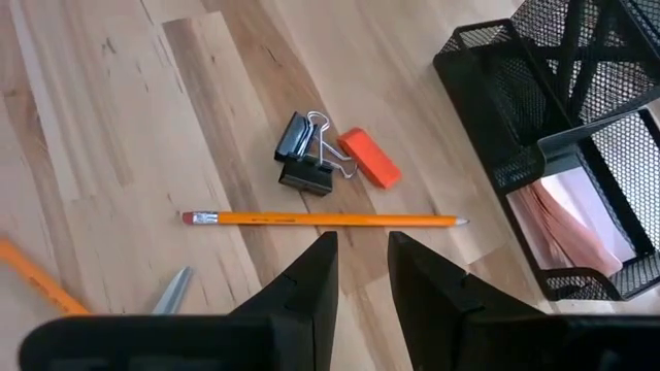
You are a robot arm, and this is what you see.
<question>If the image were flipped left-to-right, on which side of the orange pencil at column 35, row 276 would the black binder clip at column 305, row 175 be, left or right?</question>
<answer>Left</answer>
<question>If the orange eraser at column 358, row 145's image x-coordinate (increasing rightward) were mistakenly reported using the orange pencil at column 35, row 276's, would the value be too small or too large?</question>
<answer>Too small</answer>
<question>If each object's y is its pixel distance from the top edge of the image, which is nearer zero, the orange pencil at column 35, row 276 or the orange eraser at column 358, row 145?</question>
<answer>The orange eraser</answer>
